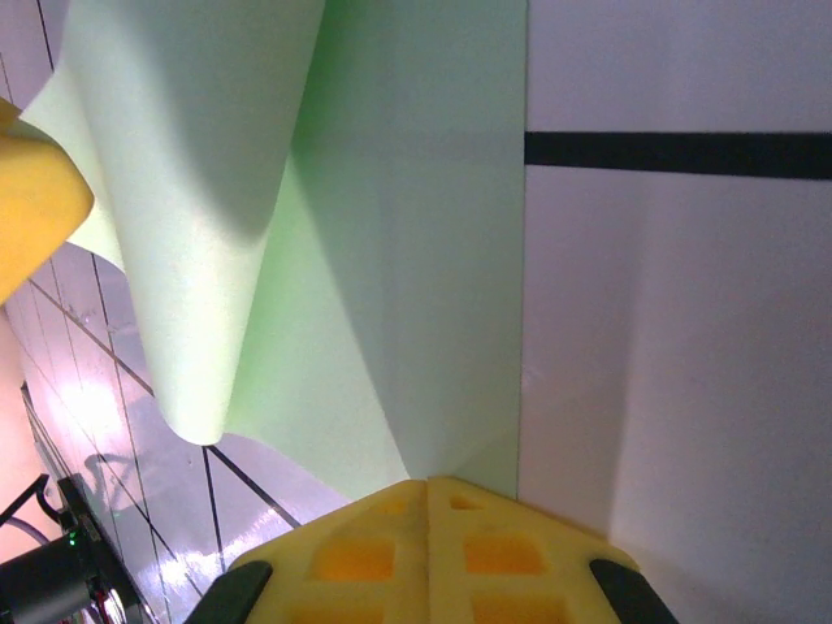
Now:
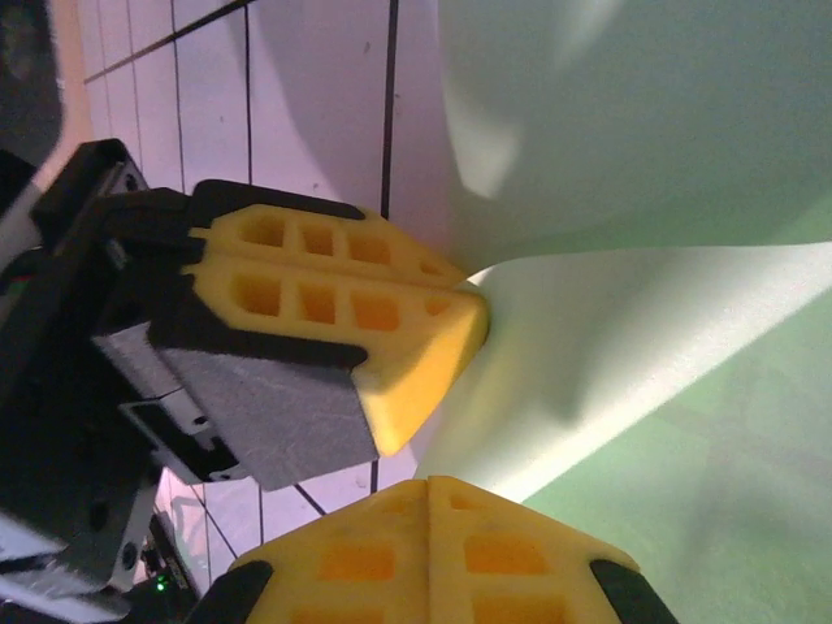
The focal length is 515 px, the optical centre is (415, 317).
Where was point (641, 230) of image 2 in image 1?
out of view
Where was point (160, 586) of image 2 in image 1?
[72, 542]
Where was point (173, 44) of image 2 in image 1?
out of view
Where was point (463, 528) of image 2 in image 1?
on the gripper
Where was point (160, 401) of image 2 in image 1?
out of view
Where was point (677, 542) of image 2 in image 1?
[377, 288]
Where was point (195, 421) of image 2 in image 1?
out of view
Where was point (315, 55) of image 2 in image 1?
out of view
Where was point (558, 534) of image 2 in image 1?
on the gripper
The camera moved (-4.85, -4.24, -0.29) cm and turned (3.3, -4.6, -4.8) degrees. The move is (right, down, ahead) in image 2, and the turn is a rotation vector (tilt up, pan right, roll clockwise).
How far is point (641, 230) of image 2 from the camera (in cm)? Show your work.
Match in image 1: out of view, so can't triangulate
Estimated depth ≈ 9.3 cm
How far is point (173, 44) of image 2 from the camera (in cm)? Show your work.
Match in image 1: out of view, so can't triangulate
Estimated depth ≈ 27.9 cm
